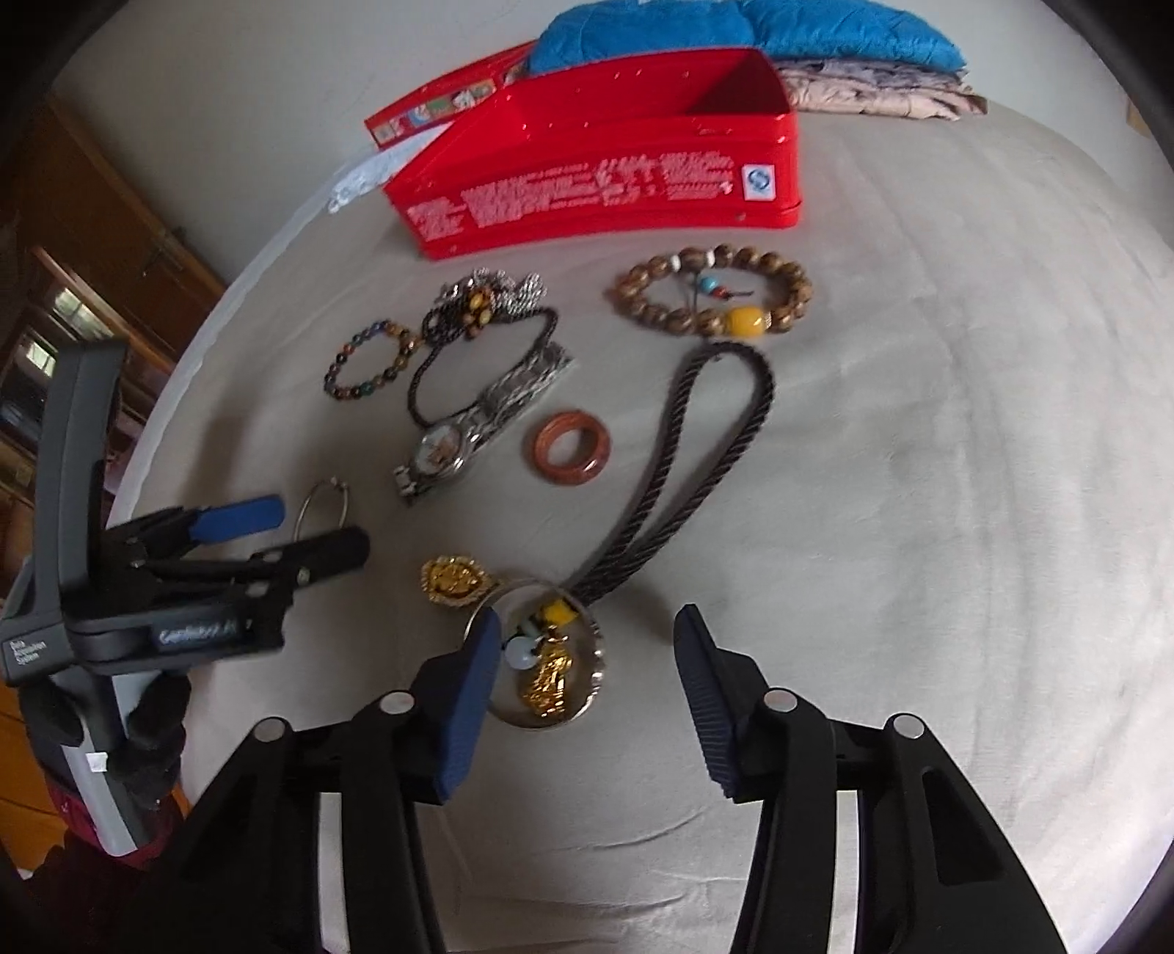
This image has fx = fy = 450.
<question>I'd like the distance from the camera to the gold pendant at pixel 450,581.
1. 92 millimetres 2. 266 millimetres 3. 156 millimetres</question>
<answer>3.</answer>
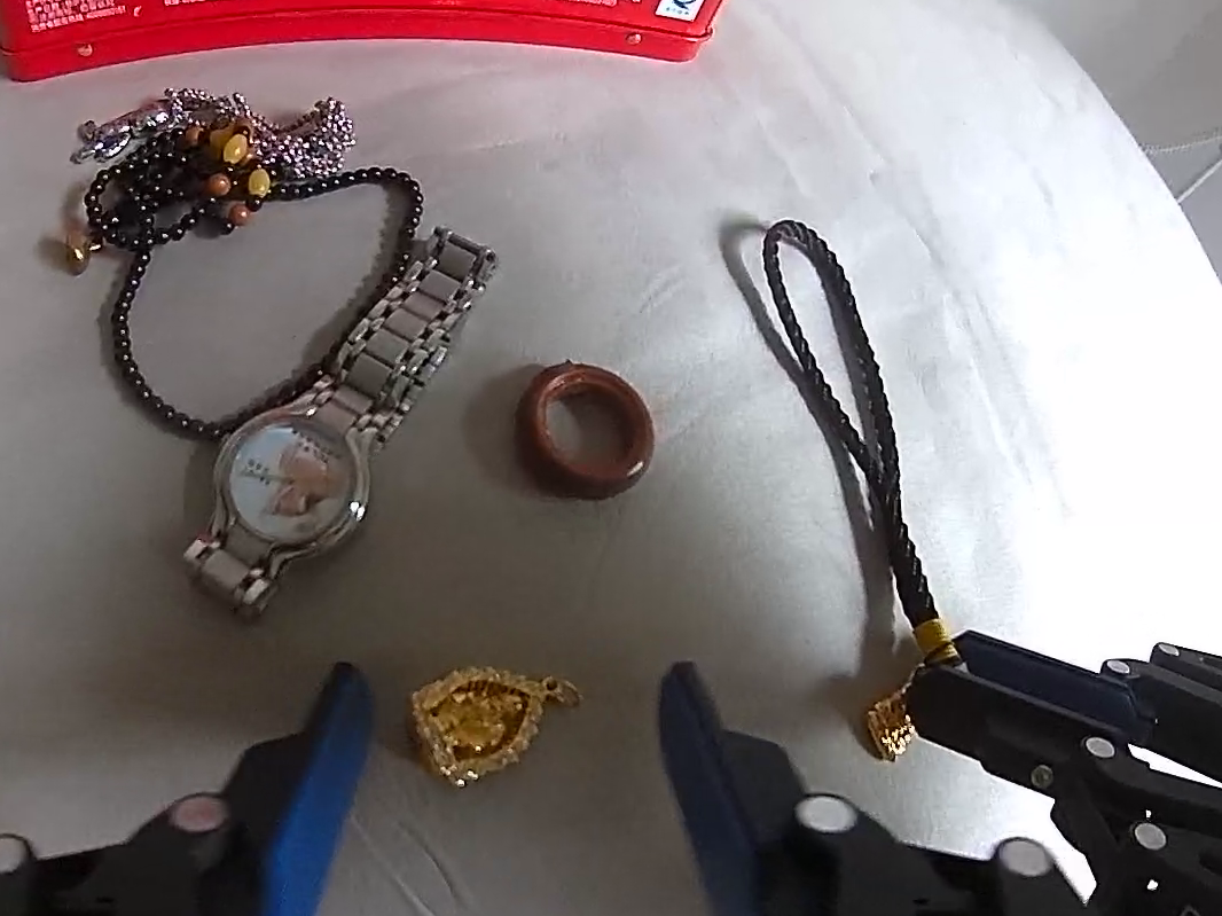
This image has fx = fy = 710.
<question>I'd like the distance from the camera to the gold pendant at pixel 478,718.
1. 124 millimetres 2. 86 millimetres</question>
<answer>1.</answer>
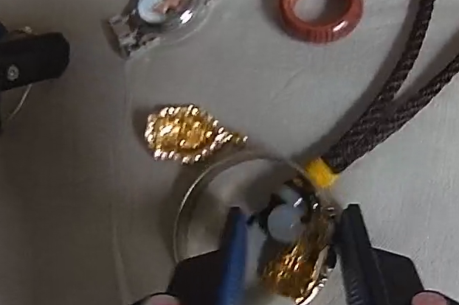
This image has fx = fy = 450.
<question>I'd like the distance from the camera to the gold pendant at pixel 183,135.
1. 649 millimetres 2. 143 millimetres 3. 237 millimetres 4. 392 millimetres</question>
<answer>2.</answer>
